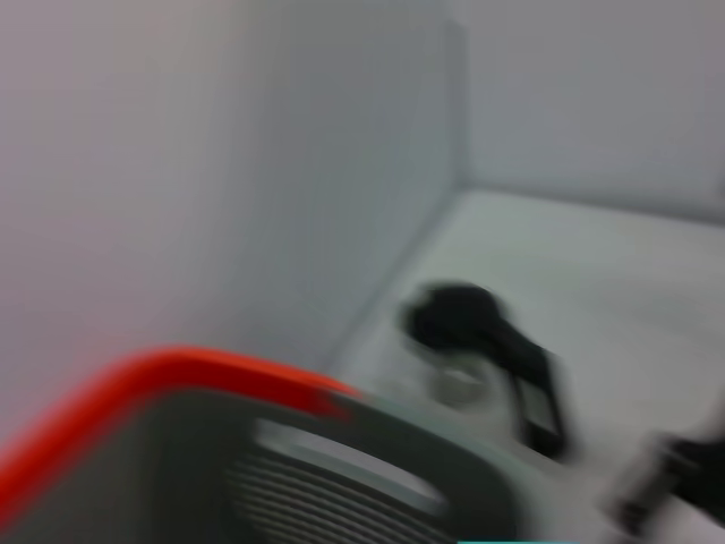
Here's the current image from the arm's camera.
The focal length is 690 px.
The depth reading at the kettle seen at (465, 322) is 512 millimeters.
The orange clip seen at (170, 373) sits 404 millimeters from the camera.
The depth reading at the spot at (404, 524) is 386 millimeters.
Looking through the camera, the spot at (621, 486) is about 525 millimeters away.
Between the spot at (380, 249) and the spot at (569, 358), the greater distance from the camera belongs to the spot at (380, 249).
